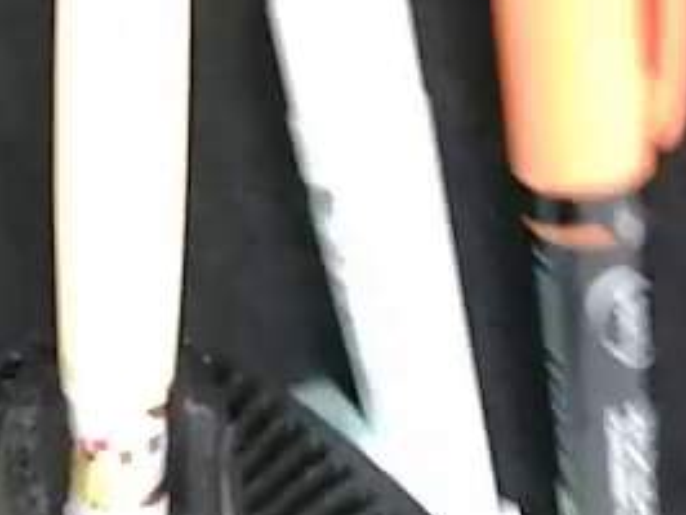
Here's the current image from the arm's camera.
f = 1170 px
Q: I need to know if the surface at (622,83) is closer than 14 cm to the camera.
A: yes
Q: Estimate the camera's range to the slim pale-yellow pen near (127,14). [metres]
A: 0.101 m
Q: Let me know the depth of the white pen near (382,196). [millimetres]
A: 116 mm
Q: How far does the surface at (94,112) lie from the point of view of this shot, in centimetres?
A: 10.5 cm
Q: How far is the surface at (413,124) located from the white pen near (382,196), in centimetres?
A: 0.8 cm
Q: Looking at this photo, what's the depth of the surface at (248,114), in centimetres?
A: 12.0 cm
